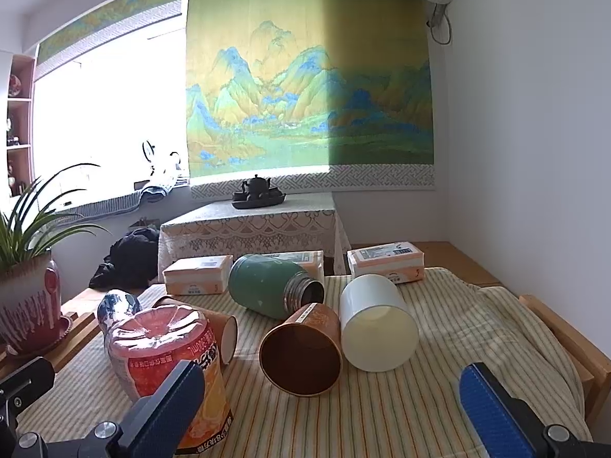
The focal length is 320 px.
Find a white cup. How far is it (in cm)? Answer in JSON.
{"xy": [376, 329], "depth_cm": 29.0}
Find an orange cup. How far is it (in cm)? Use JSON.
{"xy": [301, 354], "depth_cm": 29.0}
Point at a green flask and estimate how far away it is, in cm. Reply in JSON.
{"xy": [267, 292], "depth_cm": 38.7}
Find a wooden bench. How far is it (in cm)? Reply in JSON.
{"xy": [583, 354], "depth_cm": 31.0}
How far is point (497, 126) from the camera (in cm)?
115.6
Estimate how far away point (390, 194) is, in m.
1.844
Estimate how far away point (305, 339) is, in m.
0.281
